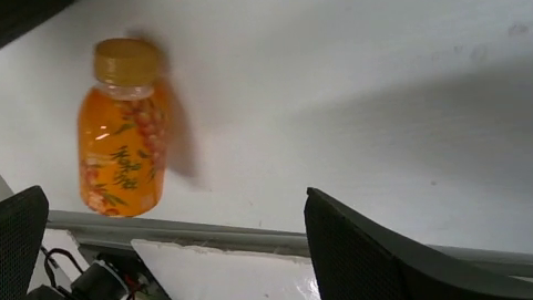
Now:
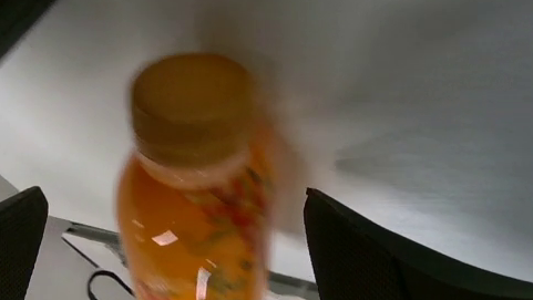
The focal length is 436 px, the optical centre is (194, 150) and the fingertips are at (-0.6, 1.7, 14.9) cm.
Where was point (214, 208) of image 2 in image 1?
[127, 111]
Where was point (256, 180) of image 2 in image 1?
[152, 106]
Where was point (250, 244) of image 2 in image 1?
[144, 140]
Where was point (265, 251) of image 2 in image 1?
[156, 165]
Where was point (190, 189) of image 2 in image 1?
[117, 100]
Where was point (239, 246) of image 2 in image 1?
[138, 140]
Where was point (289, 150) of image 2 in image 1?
[179, 106]
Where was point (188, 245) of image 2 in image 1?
[111, 133]
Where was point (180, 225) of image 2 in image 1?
[109, 120]
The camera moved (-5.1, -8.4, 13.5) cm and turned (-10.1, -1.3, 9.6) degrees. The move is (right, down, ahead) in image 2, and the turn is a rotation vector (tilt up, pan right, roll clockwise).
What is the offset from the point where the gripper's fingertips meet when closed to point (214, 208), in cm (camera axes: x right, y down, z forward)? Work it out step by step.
Same point in image 1: (127, 111)
Lens distortion: small
With the camera's turn undone = (127, 111) rotated by (10.1, 1.3, -9.6) degrees = (123, 43)
Disparity in y = 43 − 208 = -165 px
Pixels from centre = 43 − 150 = -107 px
Depth = (focal length × move down − pixels from centre × move ahead) ÷ disparity = (436 × (-8.4) − (-107) × 13.5) ÷ (-165) = (-3662.4 − (-1444.5)) ÷ (-165) = -2217.9 ÷ (-165) = 13.4 cm
Right of the camera = (x − centre x) × depth ÷ focal length = (214 − 194) × 13.4 ÷ 436 = 0.6 cm
Down from the camera = (y − centre y) × depth ÷ focal length = (208 − 150) × 13.4 ÷ 436 = 1.8 cm
From the fingertips = (right, down, depth) − fingertips = (0.6, 1.8, 13.4) − (-0.6, 1.7, 14.9) = (1.2, 0.1, -1.5) cm
If I closed now, would that point be between the fingertips? maybe
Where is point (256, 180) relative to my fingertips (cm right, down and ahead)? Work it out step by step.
Same point in image 1: (152, 106)
Lens distortion: small
With the camera's turn undone = (152, 106) rotated by (10.1, 1.3, -9.6) degrees = (147, 34)
Disparity in y = 34 − 180 = -146 px
Pixels from centre = 34 − 150 = -116 px
Depth = (focal length × move down − pixels from centre × move ahead) ÷ disparity = (436 × (-8.4) − (-116) × 13.5) ÷ (-146) = (-3662.4 − (-1566)) ÷ (-146) = -2096.4 ÷ (-146) = 14.4 cm
Right of the camera = (x − centre x) × depth ÷ focal length = (256 − 194) × 14.4 ÷ 436 = 2.0 cm
Down from the camera = (y − centre y) × depth ÷ focal length = (180 − 150) × 14.4 ÷ 436 = 1.0 cm
From the fingertips = (right, down, depth) − fingertips = (2.0, 1.0, 14.4) − (-0.6, 1.7, 14.9) = (2.6, -0.7, -0.5) cm
If I closed now, would that point be between the fingertips? maybe
